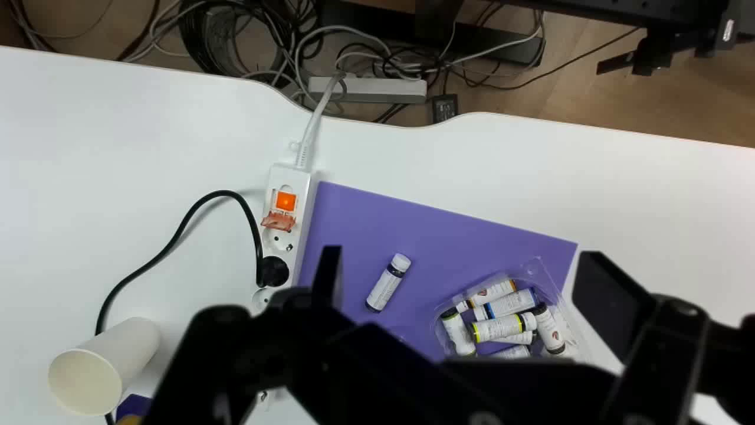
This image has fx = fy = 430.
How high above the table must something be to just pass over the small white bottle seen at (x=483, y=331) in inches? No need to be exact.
2 inches
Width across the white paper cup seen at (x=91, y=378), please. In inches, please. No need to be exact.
3 inches
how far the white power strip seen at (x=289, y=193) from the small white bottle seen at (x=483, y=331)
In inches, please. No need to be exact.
11 inches
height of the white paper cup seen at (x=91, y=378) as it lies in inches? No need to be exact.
5 inches
